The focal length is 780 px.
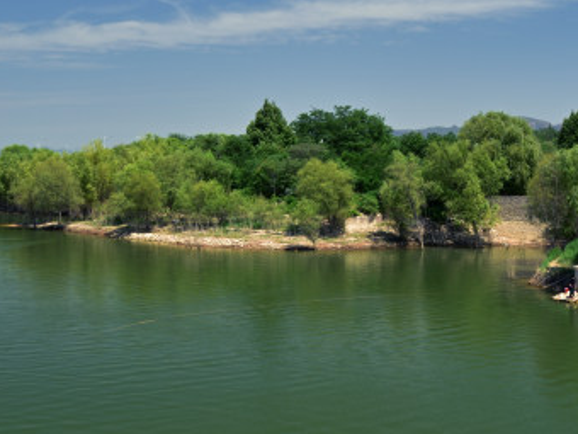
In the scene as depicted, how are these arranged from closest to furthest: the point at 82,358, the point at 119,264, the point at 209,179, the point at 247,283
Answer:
the point at 82,358 → the point at 247,283 → the point at 119,264 → the point at 209,179

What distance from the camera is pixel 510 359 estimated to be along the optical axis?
89.6 ft

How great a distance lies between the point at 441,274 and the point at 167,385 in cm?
2815

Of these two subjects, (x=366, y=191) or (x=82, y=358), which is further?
(x=366, y=191)

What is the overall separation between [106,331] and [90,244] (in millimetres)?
37465

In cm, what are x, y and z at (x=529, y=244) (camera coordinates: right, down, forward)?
(2017, 226, 6460)

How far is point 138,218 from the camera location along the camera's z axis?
249 ft

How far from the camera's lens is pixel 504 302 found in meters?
39.0

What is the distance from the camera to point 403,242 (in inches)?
2632

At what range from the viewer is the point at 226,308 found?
1473 inches

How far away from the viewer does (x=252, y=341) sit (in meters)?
30.6

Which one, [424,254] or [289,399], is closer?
[289,399]

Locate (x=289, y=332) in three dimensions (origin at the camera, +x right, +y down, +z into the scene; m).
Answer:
(0.07, 4.68, 32.07)

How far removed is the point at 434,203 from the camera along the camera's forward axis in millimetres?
67578

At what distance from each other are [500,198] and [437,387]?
48.6 metres

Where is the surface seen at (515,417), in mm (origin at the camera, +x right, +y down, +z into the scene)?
(6117, 5375, 21044)

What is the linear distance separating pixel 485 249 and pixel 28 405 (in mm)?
47121

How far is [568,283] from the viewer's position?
41.5 meters

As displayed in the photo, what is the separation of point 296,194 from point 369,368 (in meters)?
45.1

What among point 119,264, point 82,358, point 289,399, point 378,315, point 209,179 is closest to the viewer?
point 289,399

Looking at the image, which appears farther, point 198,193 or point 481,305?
point 198,193

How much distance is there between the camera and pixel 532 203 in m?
60.2

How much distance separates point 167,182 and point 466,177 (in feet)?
92.6
